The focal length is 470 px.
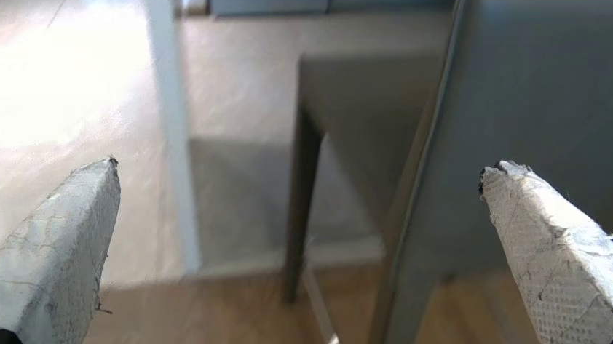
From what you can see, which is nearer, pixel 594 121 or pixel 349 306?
pixel 594 121

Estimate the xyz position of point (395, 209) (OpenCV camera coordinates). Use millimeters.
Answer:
(74, 32, 408)

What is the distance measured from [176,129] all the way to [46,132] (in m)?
0.891

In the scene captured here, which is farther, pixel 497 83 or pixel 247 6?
pixel 247 6

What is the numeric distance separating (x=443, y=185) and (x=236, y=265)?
81.8 centimetres

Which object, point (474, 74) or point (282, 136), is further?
point (282, 136)

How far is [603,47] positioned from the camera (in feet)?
1.031

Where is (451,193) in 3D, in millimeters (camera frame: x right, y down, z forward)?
(108, 16, 365)

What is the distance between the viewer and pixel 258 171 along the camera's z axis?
1.398 meters

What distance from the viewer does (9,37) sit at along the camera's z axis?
2046mm

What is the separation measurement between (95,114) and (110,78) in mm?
265

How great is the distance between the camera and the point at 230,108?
1.672 meters

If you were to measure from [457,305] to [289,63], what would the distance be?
1267 mm

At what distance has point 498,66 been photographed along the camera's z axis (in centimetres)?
30.6

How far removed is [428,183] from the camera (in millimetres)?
359

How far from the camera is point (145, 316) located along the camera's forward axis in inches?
38.03

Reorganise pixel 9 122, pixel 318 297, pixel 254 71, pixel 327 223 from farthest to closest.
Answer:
pixel 254 71 → pixel 9 122 → pixel 327 223 → pixel 318 297

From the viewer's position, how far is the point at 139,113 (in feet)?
5.265

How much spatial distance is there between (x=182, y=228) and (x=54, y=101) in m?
0.993

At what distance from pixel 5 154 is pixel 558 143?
1.500m

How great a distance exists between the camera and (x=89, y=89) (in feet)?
5.642

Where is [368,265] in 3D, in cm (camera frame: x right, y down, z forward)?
(14.6, 22.6, 114.0)

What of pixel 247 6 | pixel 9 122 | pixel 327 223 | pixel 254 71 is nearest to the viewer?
pixel 327 223
